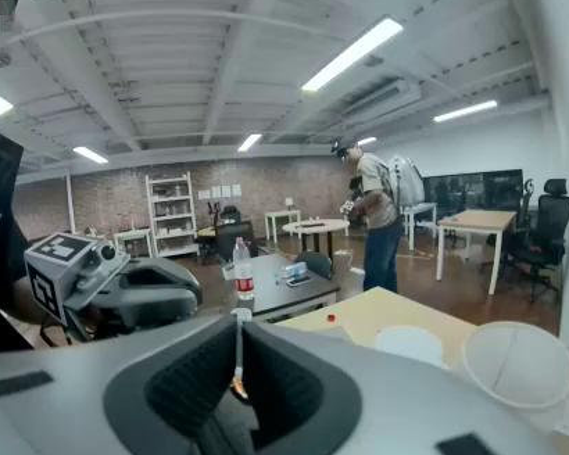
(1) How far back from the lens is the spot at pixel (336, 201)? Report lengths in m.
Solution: 5.262
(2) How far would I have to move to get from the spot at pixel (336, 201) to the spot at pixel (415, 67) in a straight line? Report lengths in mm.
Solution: 3314
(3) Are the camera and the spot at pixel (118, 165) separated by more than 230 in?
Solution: no
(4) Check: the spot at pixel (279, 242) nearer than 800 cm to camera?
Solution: yes
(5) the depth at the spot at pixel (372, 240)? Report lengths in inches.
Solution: 71.3
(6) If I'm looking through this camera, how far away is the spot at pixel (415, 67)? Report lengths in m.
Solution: 2.566
